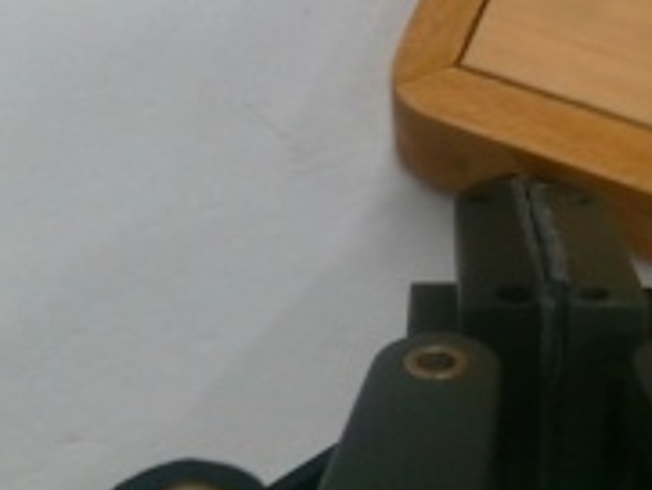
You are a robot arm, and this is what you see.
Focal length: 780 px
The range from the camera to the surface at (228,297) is 11.6 cm.
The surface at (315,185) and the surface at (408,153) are 1.6 cm apart.
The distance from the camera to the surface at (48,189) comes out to 12.6 cm.
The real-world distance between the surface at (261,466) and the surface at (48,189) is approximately 5.4 cm.
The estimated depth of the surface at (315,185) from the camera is 12.2 cm.
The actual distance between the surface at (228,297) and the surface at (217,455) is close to 2.2 cm.
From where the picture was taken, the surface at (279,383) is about 10.9 cm away.
